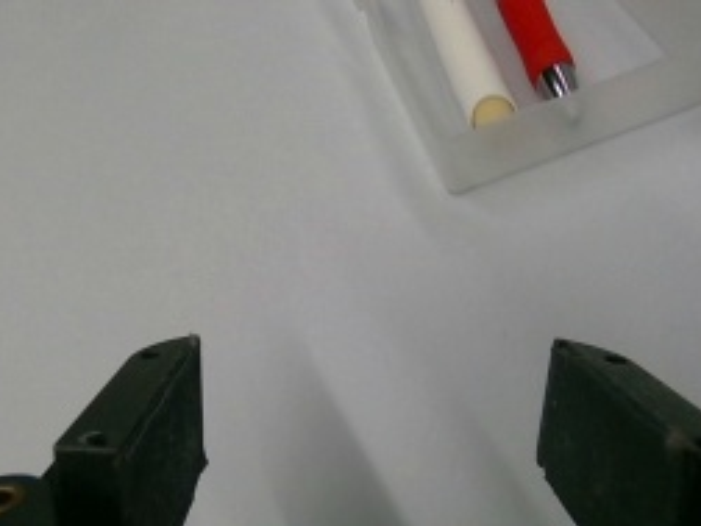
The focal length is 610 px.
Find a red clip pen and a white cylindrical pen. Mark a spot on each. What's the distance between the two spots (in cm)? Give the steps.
Red clip pen: pixel (541, 45), depth ~ 15.9 cm
White cylindrical pen: pixel (471, 70), depth ~ 16.1 cm
Offset across the image ~ 1.9 cm
Depth offset = 16.1 - 15.9 = 0.2 cm
Total distance = sqrt(offset across the image**2 + depth offset**2) = sqrt(1.9**2 + 0.2**2) = 1.9 cm
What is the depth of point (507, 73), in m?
0.173
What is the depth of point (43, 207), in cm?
20.7
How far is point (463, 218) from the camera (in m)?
0.154
